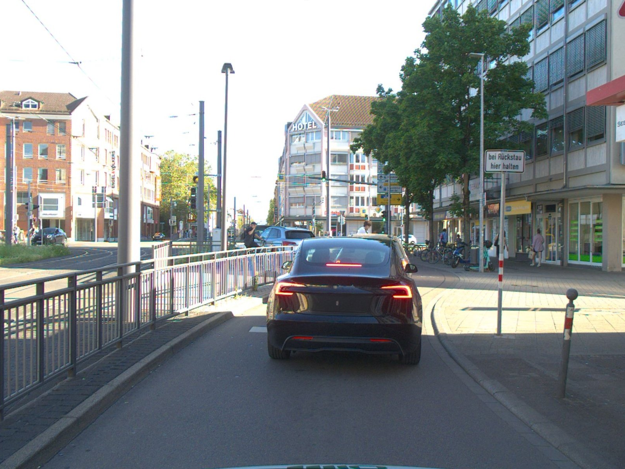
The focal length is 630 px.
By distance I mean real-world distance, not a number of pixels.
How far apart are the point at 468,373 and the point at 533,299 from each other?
27.6ft

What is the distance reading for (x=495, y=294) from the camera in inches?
625

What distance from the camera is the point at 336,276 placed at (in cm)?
686

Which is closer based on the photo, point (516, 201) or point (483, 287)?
point (483, 287)

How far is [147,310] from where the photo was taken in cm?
838

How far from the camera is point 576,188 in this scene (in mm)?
24679

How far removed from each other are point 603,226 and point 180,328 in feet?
72.2

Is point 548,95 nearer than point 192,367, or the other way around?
point 192,367

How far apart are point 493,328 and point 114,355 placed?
5.91 meters

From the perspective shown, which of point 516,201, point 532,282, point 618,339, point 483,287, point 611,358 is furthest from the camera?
point 516,201

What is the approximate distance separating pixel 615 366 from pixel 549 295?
890 centimetres

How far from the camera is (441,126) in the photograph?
29637 mm

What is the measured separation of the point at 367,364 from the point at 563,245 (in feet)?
81.5

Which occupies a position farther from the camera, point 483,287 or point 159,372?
point 483,287

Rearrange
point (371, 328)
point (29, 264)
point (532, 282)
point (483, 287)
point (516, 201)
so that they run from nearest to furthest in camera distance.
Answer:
point (371, 328), point (483, 287), point (532, 282), point (29, 264), point (516, 201)

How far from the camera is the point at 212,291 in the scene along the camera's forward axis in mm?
11384

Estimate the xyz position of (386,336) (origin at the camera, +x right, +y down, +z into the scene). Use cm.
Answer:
(79, 105, 681)

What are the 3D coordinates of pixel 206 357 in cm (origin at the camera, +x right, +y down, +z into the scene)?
(-129, 141, 764)

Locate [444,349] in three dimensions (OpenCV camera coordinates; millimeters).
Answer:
(1789, 1485, 8573)

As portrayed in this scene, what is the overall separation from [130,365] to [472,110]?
2367cm

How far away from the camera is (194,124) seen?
27.7 meters

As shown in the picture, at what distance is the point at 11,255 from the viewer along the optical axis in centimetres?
2730

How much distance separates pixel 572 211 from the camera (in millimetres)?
29359
